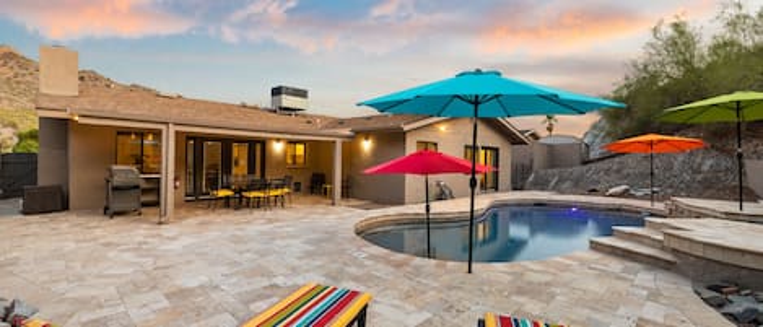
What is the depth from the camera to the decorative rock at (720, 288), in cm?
395.9
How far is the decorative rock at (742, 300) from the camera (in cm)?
360.8
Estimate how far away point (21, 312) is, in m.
2.750
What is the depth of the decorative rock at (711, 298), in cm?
370.2
